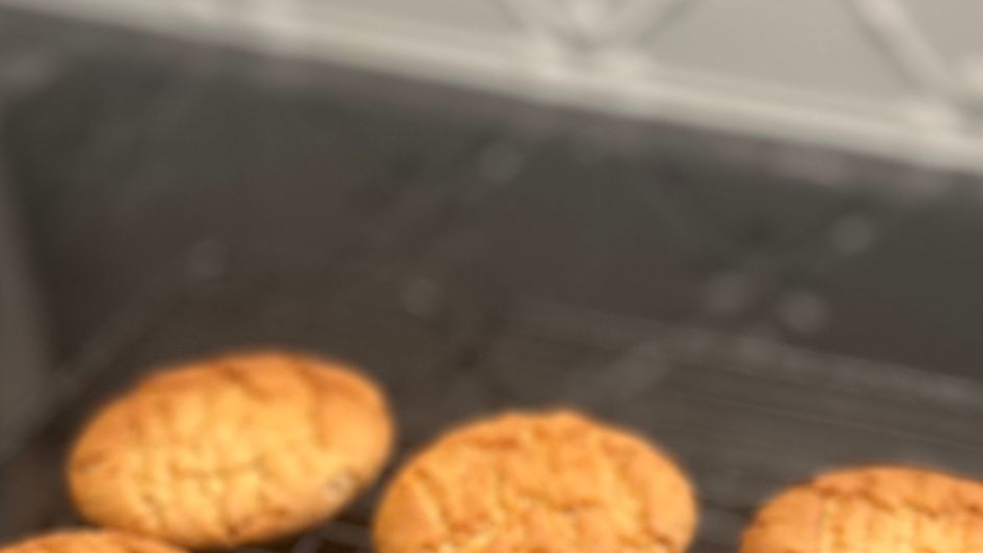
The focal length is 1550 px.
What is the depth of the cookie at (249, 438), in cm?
35.1
